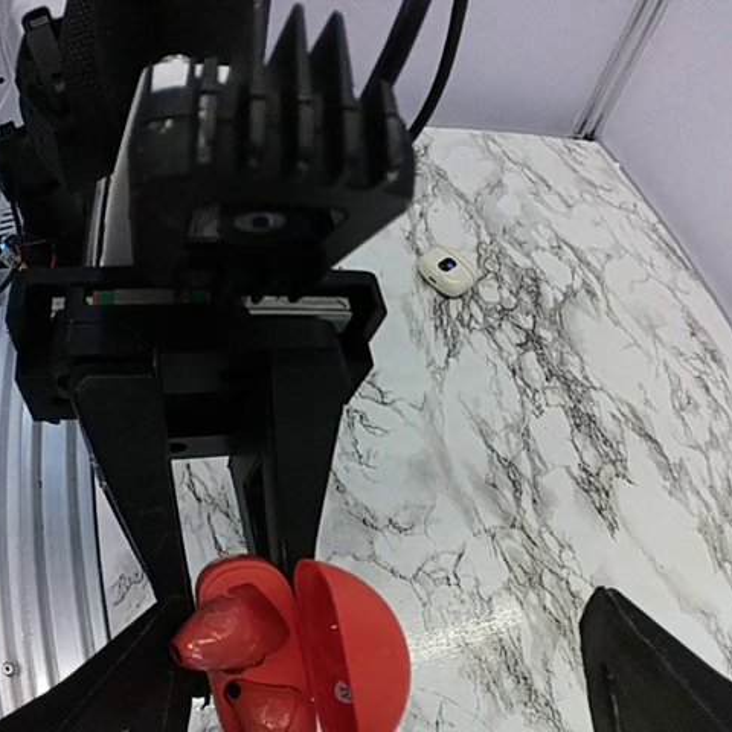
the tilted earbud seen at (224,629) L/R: left
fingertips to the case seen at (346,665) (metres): 0.012
